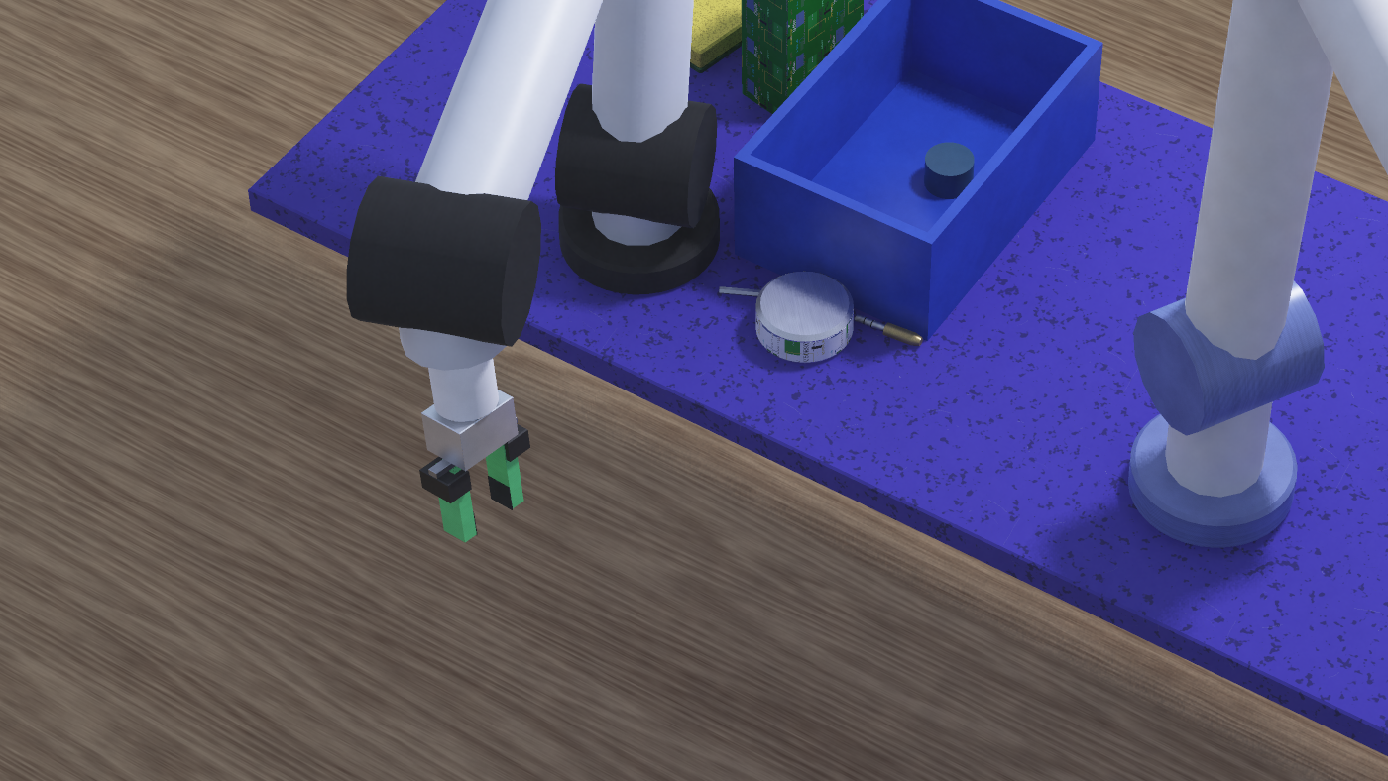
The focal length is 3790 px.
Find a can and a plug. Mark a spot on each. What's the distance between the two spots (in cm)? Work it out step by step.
Can: at (804, 316), depth ≈ 328.1 cm
Plug: at (892, 331), depth ≈ 330.2 cm
Gap across the image ≈ 7.8 cm
Depth gap = 330.2 - 328.1 = 2.1 cm
Distance = √(gap across the image² + depth gap²) = √(7.8² + 2.1²) = 8.1 cm
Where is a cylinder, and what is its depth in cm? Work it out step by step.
Position in the image: (948, 169)
Edges: (947, 198), (950, 142)
Apparent span = √((950 - 947)² + (198 - 142)²) = 56 px
Real span ≈ 5.2 cm
Depth = focal length · real span / apparent span = 3790 · 5.2 / 56 = 351.9 cm
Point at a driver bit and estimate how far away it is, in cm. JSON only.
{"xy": [739, 291], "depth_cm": 334.5}
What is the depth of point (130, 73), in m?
4.588
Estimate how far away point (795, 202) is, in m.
3.287
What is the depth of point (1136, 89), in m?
4.542
